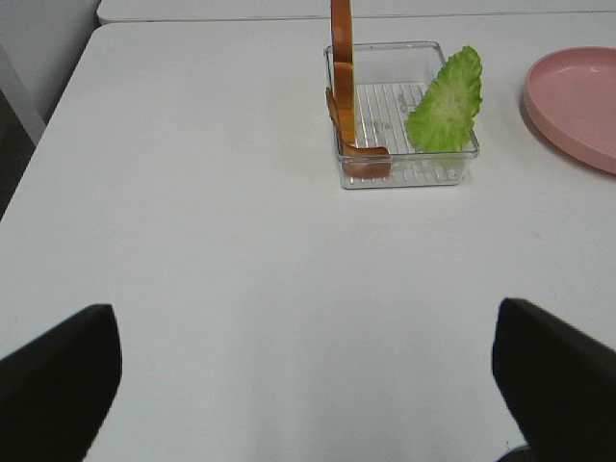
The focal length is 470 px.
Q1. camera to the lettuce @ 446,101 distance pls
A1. The lettuce @ 446,101 sits about 51.1 cm away.

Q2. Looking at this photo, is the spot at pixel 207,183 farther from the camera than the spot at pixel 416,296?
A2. yes

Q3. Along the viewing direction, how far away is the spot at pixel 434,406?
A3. It's about 34.2 cm away.

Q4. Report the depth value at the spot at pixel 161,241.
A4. Somewhere near 43.9 cm.

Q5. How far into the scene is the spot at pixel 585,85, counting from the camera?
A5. Looks like 57.3 cm.

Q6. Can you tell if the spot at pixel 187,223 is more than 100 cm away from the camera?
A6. no

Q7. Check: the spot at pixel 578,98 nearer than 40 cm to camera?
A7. no

